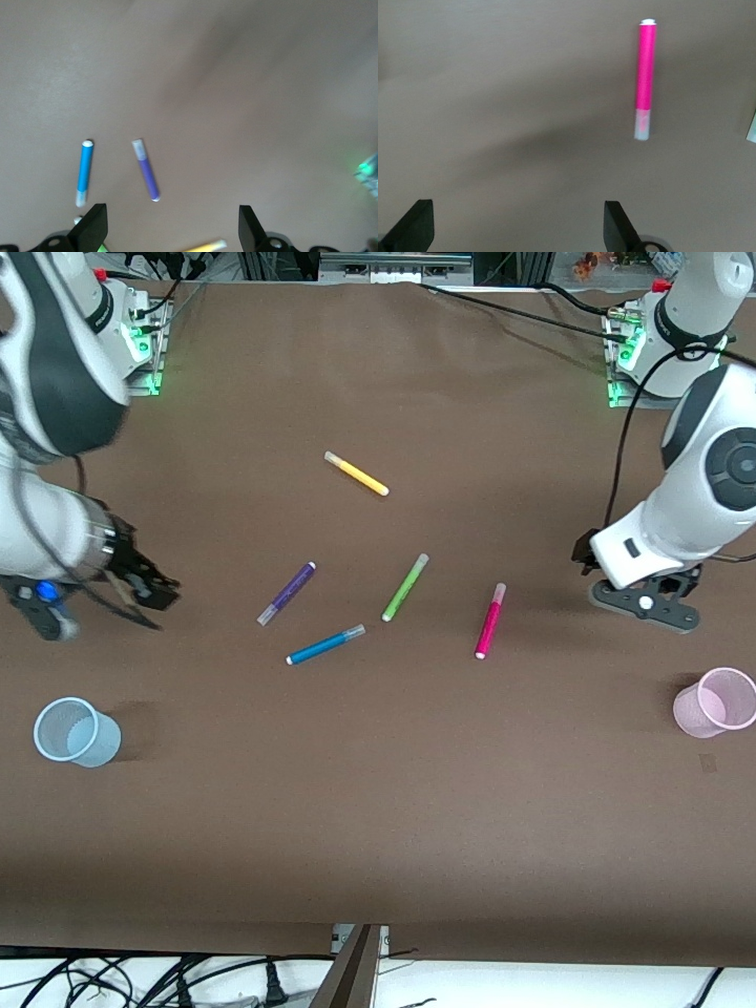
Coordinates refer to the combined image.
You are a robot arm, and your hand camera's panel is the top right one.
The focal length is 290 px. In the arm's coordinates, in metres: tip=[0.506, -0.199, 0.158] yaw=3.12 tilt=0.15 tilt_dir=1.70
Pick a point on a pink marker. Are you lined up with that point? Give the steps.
Pink marker: at (646, 78)
Going straight down, the gripper lands at: (525, 120)
Gap right in the image ≈ 0.130 m
Gap up in the image ≈ 0.044 m
Image right, in the arm's axes = (cos(yaw), sin(yaw)) = (cos(3.12), sin(3.12)) = (-1.000, 0.022)
Image up, in the arm's axes = (-sin(yaw), cos(yaw)) = (-0.022, -1.000)
Move = gap right × image right + gap up × image up = 0.130 × (-1.000, 0.022) + 0.044 × (-0.022, -1.000) = (-0.131, -0.041) m
New position = tip + move = (0.506, -0.199) + (-0.131, -0.041) = (0.375, -0.240) m
Length of the move = √((-0.131)² + (-0.041)²) = 0.137 m
Lined up (within 0.02 m)? 0.137 ≥ 0.02, so no
